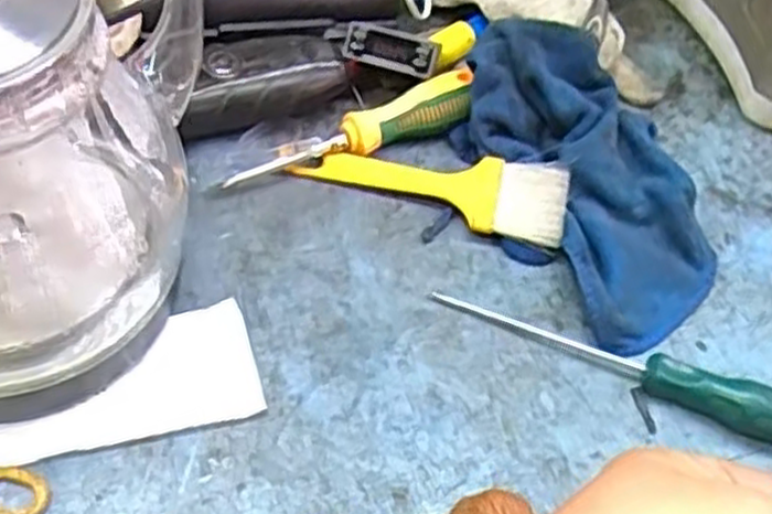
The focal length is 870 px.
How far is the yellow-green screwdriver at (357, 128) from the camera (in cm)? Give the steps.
Edge pixels: (217, 189), (472, 81)
Physical size parallel to the image plane ≈ 14.3 cm
Size in pixels = √((472 − 217)² + (189 − 81)²) = 277 px
Distance = focal length × physical size ÷ size in pixels = 870 × 14.3 ÷ 277 = 44.9 cm
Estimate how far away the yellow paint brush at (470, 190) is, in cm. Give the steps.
Edge pixels: (287, 169), (565, 208)
Physical size parallel to the image plane ≈ 14.2 cm
Size in pixels = √((565 − 287)² + (208 − 169)²) = 281 px
Distance = focal length × physical size ÷ size in pixels = 870 × 14.2 ÷ 281 = 44.0 cm
